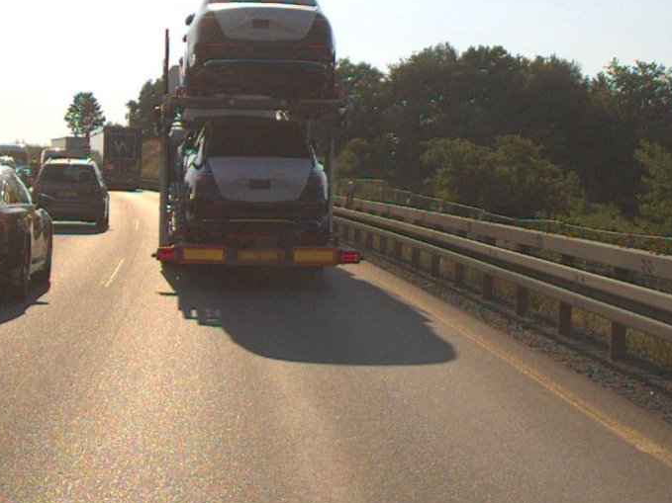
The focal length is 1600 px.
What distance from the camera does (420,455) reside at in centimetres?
861

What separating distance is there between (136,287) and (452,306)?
4.27 metres

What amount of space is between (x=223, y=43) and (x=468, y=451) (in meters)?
11.1

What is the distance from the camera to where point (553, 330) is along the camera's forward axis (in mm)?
15734

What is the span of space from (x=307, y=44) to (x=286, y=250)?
298cm

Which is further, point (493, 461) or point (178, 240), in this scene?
point (178, 240)

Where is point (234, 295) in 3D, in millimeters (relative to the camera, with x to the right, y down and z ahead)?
(-1217, 501, 19045)

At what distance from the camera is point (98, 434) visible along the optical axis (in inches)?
350

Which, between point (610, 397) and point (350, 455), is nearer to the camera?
point (350, 455)

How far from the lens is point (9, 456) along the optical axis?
27.4ft

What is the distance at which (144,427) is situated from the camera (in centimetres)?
942

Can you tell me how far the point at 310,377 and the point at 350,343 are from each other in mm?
2262

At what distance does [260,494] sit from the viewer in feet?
24.5

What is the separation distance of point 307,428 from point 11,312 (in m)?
7.50

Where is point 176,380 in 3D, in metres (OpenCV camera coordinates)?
(-1.14, 0.88, 11.46)

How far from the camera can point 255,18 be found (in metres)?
19.1

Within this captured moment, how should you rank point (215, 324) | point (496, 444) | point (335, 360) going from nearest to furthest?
point (496, 444)
point (335, 360)
point (215, 324)

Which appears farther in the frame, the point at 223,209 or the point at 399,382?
the point at 223,209

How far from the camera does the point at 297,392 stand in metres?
10.9

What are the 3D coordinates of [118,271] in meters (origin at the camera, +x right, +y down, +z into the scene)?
(-3.10, 0.27, 22.70)

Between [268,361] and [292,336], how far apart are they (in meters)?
1.83

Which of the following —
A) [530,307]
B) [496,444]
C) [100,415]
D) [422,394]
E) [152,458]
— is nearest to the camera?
[152,458]

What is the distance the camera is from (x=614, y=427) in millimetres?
9686
